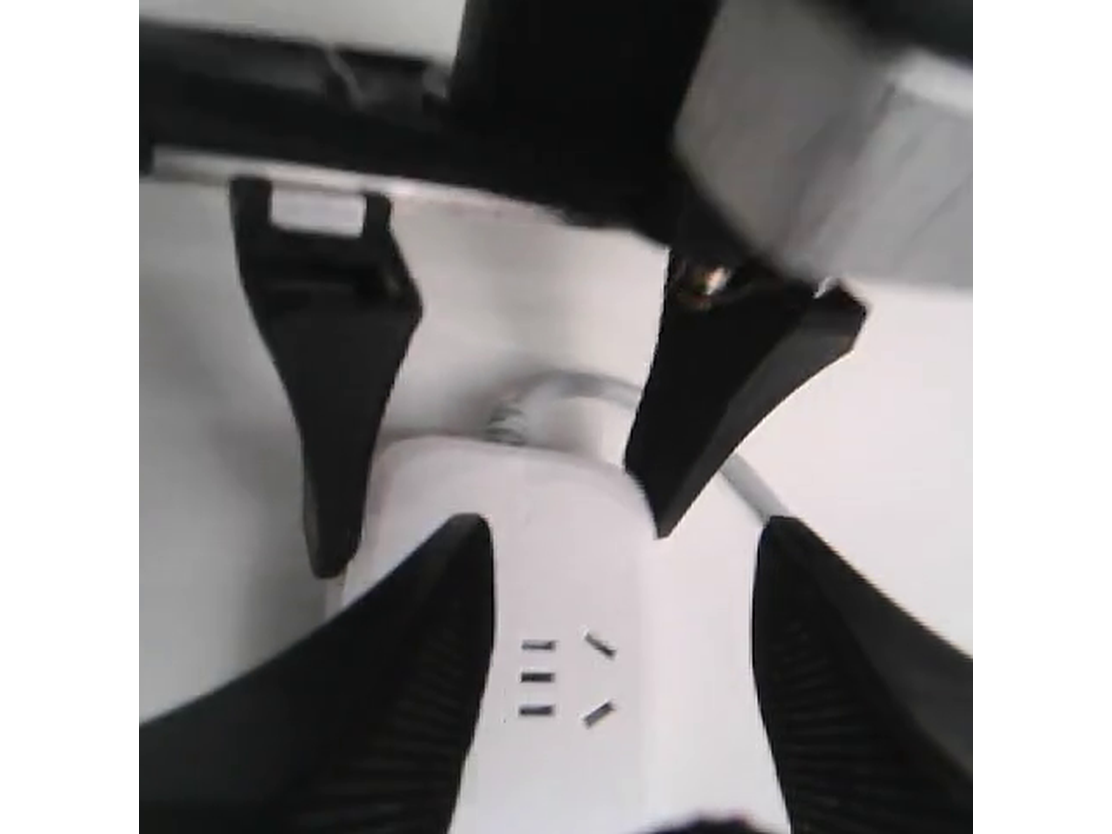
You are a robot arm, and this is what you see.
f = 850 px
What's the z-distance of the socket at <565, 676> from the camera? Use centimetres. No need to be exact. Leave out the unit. 19
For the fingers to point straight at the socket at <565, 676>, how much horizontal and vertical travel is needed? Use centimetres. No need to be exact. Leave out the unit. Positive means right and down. -1, +5
